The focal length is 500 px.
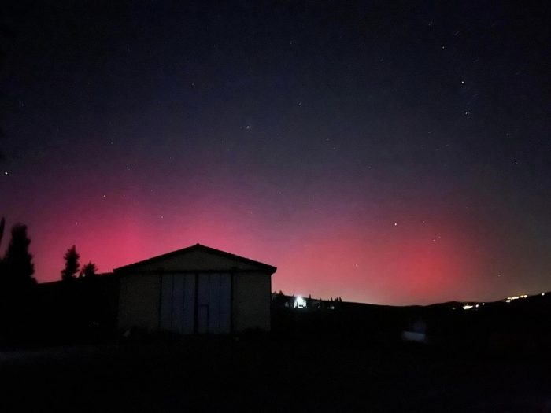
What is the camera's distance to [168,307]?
22.7 metres

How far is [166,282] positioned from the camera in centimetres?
2297

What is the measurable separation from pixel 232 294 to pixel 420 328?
27.1 ft

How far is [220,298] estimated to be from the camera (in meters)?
22.7

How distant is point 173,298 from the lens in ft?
74.7

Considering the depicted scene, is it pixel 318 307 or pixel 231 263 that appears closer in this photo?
pixel 231 263

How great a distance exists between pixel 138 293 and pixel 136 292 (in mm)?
138

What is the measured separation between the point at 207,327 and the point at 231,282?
7.49ft

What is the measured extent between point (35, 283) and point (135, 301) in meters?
8.32

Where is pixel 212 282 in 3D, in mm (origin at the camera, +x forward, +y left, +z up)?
(22891, 2898, -3492)

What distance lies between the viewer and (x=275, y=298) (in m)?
33.6

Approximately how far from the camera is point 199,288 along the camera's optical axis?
23.0 metres

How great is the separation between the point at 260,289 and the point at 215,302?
2116 mm

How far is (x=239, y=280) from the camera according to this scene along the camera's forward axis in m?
22.8

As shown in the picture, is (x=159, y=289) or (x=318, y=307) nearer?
(x=159, y=289)

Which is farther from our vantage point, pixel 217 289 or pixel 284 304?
pixel 284 304

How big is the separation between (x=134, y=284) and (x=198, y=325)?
3.50 meters

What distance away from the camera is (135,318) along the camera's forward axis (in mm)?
22625

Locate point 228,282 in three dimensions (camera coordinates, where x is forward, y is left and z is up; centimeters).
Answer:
(2283, 214, -345)

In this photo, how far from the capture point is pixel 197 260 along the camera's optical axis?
2317 cm

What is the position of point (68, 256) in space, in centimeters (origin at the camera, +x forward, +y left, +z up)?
(3177, 1311, -320)
